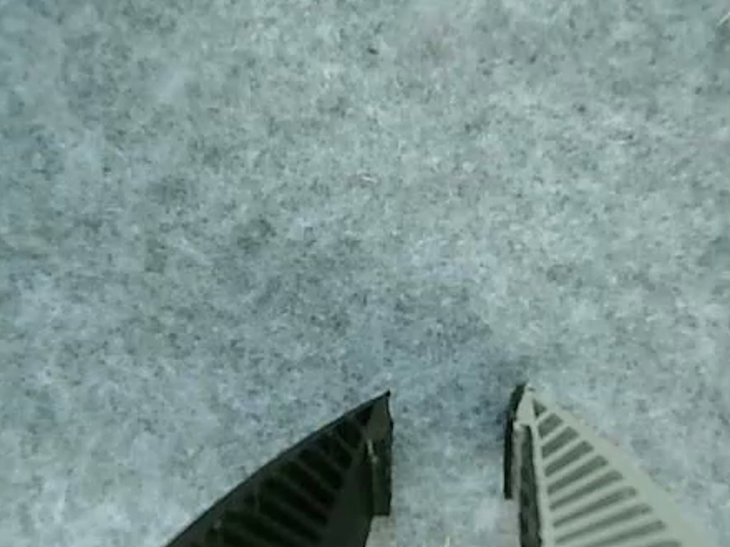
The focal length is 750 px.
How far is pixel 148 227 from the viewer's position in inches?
5.04

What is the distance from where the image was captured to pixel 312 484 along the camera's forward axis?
0.104 m

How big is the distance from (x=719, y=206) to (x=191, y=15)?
8.9cm

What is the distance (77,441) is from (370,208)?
65 mm

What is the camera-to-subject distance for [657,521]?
86mm

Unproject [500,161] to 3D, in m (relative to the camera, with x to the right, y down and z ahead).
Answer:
(0.022, -0.018, 0.119)

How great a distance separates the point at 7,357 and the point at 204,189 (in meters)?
0.045

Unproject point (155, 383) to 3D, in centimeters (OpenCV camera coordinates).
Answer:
(-3.5, 1.9, 13.0)

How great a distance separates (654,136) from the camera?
0.115m

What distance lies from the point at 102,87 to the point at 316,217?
0.133 feet

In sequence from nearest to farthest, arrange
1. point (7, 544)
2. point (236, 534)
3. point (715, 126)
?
point (236, 534)
point (715, 126)
point (7, 544)

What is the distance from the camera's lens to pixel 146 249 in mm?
128

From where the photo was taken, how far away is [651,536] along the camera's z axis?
8.4cm

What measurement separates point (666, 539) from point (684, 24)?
0.251ft

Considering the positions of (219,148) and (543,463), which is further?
(219,148)

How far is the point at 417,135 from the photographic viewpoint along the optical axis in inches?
4.74

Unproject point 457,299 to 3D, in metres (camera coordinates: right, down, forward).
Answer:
(0.015, 0.004, 0.121)

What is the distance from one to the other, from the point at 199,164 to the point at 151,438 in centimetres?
4.7

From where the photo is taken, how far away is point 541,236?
119 millimetres

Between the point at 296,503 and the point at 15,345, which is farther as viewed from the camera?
the point at 15,345

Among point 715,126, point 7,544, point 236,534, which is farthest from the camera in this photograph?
point 7,544

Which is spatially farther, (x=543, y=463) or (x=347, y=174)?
(x=347, y=174)

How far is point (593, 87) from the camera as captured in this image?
11.6 centimetres
